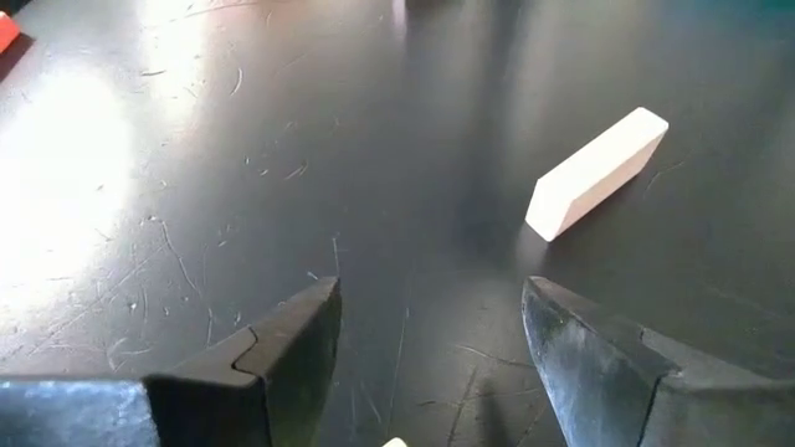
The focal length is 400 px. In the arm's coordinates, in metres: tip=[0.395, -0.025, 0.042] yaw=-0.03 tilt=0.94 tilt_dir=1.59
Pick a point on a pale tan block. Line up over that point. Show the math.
Pale tan block: pixel (609, 162)
Spot straight below the gripper: (438, 351)
Error right in the image ≈ 0.069 m
Error up in the image ≈ 0.061 m
Image right, in the arm's axes = (cos(yaw), sin(yaw)) = (cos(-0.03), sin(-0.03)) = (1.000, -0.030)
Image up, in the arm's axes = (-sin(yaw), cos(yaw)) = (0.030, 1.000)
Move = error right × image right + error up × image up = 0.069 × (1.000, -0.030) + 0.061 × (0.030, 1.000) = (0.071, 0.059) m
Target = tip + move = (0.395, -0.025) + (0.071, 0.059) = (0.466, 0.034) m
Length of the move = √(0.071² + 0.059²) = 0.092 m
Already lined up (within 0.02 m)? 0.092 ≥ 0.02, so no
